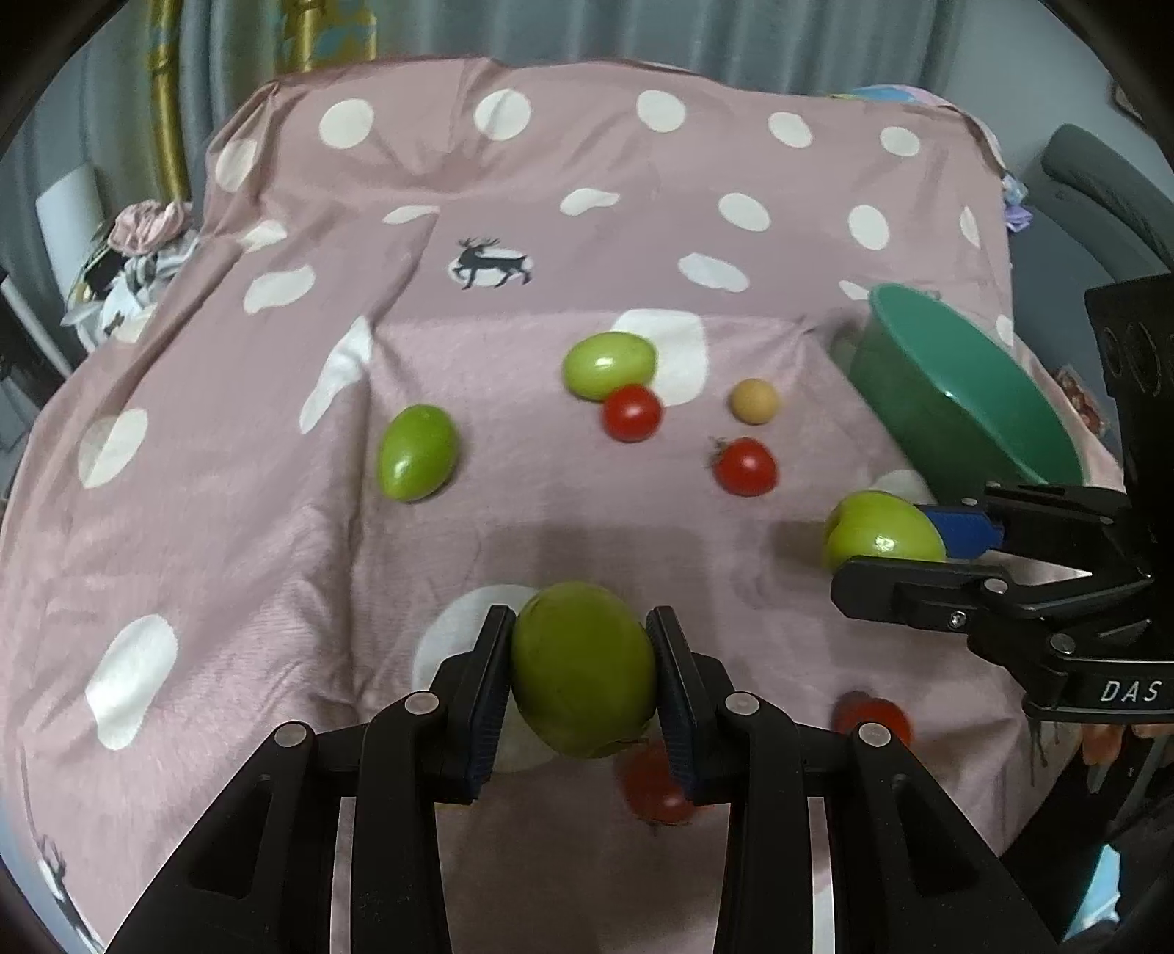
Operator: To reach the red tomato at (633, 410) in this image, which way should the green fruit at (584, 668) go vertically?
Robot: Up.
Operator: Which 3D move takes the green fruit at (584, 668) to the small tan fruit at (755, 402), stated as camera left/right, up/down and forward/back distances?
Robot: Right by 9.6 cm / up by 9.0 cm / forward by 14.4 cm.
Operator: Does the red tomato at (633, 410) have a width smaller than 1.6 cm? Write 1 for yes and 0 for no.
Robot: 0
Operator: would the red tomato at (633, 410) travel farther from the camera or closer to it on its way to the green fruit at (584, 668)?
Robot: Closer.
